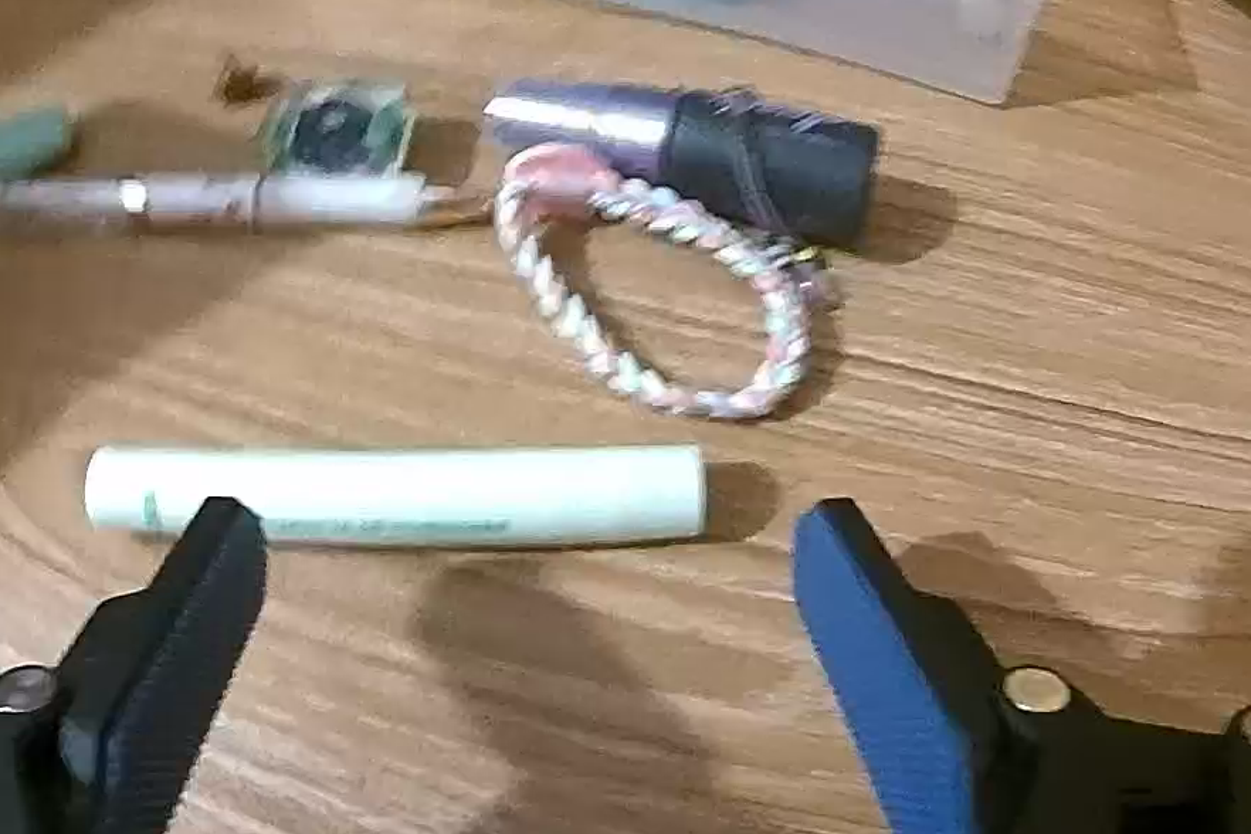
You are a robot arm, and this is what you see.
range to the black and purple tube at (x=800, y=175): 0.17 m
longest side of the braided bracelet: 0.07 m
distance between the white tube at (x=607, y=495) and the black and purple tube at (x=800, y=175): 0.08 m
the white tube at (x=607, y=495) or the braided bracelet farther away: the braided bracelet
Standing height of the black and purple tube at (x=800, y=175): 0.03 m
